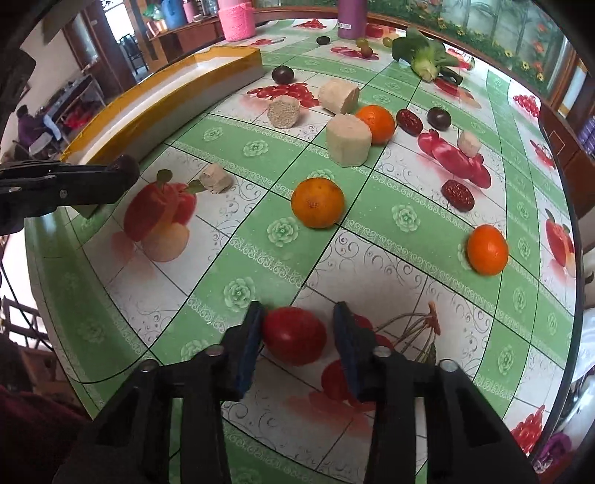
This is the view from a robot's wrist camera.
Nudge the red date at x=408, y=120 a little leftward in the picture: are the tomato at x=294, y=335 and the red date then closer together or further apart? closer together
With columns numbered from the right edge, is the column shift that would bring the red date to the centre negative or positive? positive
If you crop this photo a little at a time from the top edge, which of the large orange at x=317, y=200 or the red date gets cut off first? the red date
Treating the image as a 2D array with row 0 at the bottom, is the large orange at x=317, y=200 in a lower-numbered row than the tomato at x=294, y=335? no
